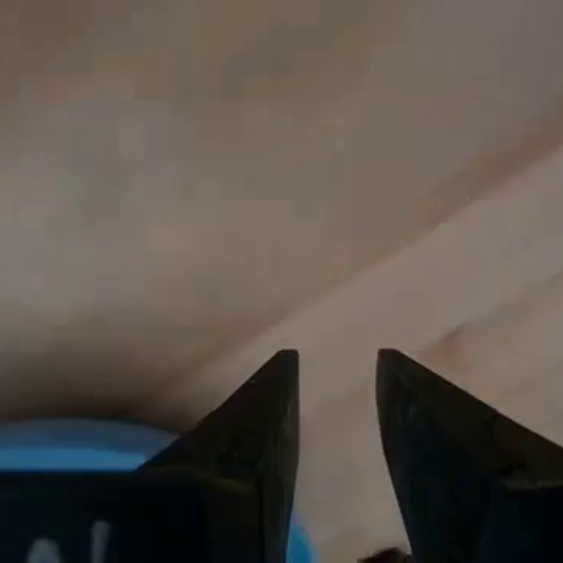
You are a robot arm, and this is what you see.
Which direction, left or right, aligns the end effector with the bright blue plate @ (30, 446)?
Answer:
Left!
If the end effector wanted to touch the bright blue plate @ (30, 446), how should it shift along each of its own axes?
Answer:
Left 3.7 in, then down 1.8 in, then forward 1.3 in
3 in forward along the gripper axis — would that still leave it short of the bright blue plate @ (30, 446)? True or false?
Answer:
false
